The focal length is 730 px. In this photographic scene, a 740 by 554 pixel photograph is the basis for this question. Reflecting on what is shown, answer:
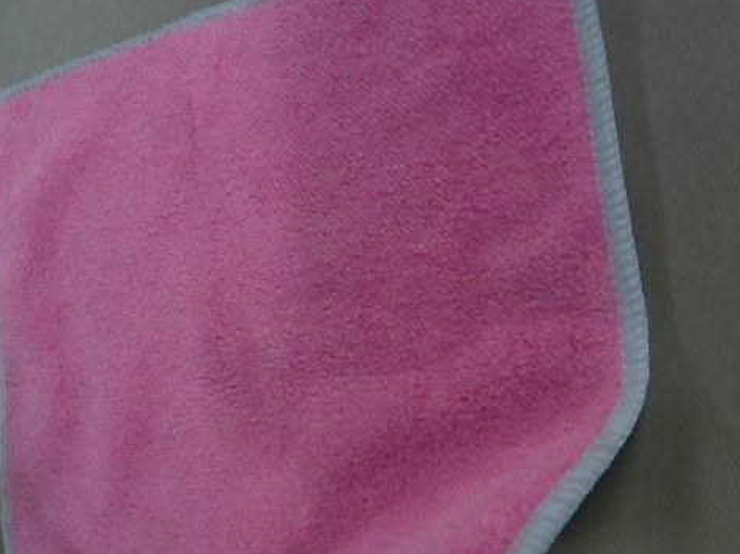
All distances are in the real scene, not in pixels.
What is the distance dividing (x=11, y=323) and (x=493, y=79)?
208mm

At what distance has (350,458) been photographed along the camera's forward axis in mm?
215

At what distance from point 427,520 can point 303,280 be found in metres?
0.080

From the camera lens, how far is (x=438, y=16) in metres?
0.211

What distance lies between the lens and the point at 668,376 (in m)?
0.184

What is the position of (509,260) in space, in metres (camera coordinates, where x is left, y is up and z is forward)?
(-0.038, 0.004, 0.200)

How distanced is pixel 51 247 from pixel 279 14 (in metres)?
0.126

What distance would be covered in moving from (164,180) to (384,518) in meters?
0.135

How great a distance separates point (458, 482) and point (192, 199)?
0.417ft

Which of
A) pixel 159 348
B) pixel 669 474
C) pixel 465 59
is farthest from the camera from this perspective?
pixel 159 348

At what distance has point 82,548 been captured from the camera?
10.40 inches

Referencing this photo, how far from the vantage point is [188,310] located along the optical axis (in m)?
0.245

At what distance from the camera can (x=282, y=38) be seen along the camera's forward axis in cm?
23.3

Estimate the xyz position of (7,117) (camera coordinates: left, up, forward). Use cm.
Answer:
(14.7, 6.5, 28.9)

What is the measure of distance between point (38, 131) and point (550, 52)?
19.5cm

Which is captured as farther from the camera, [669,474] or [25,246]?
[25,246]

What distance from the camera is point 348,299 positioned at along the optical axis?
21.9cm

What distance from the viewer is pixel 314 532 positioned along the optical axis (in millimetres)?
219

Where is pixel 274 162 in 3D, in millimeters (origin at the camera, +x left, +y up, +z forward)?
(30, 36, 232)

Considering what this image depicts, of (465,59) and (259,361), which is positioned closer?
(465,59)

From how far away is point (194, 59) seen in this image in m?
0.248

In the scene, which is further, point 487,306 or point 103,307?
point 103,307

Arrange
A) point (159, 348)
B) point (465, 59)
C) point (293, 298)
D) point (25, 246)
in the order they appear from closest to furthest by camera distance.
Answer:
point (465, 59) < point (293, 298) < point (159, 348) < point (25, 246)
